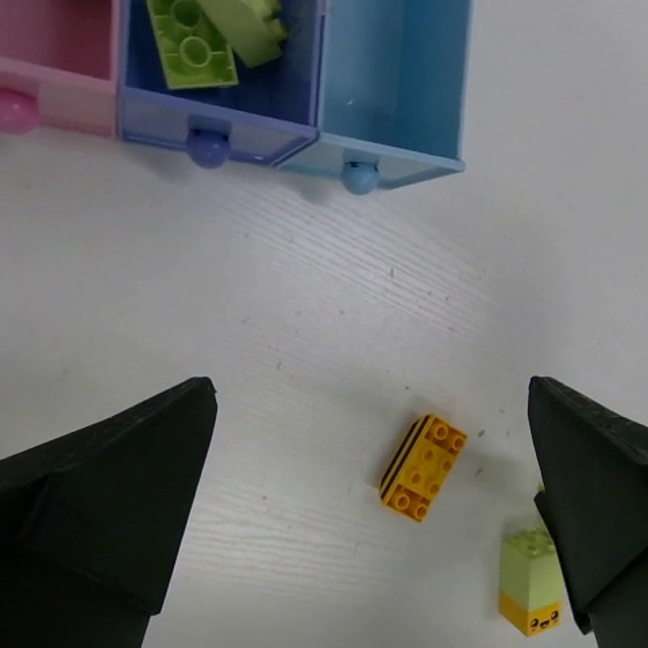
the light green brick located at (529, 579) left or right of hand: Right.
gripper approach offset of the light green brick located at (529, 579): 1.3 cm.
